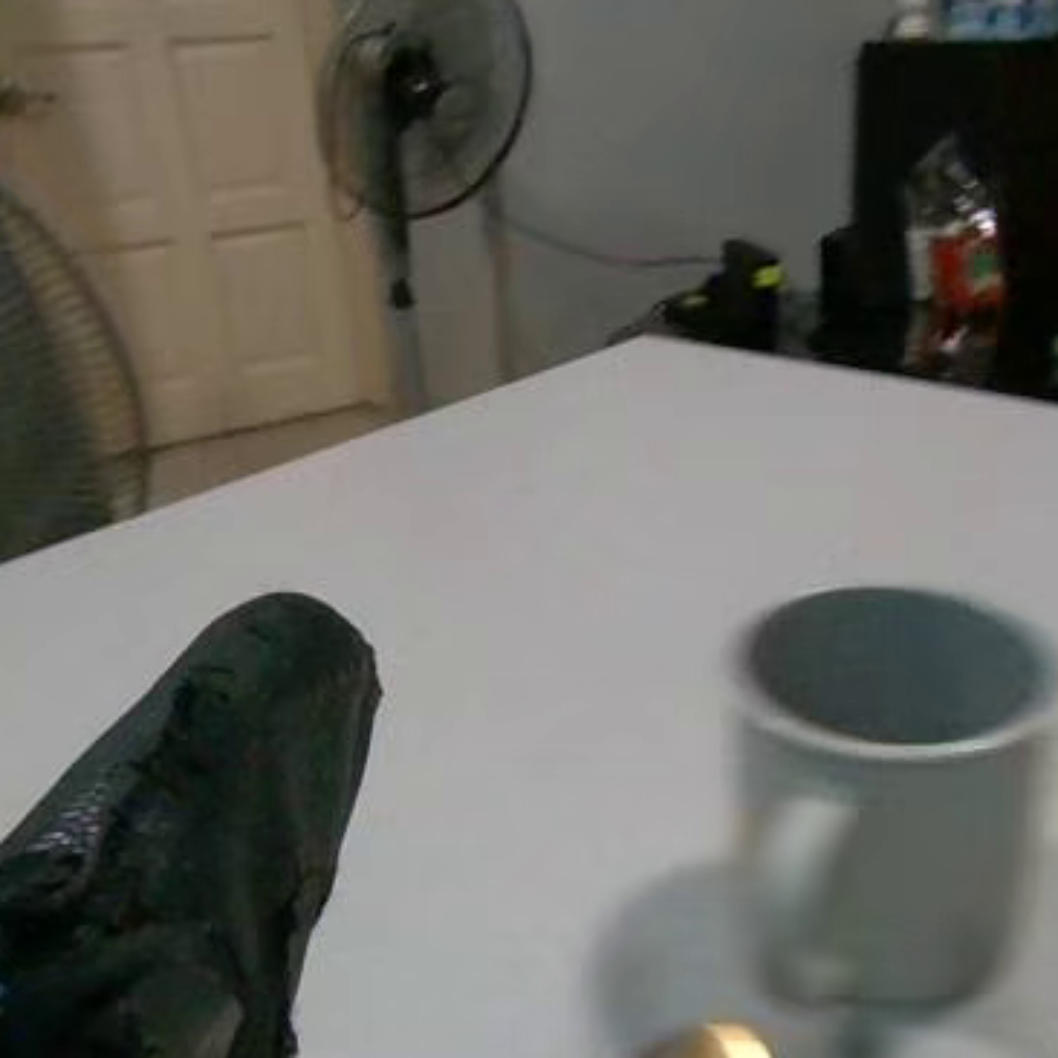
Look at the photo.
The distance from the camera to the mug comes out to 0.262 metres.
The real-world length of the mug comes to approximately 0.108 metres.
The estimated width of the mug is 0.072 metres.
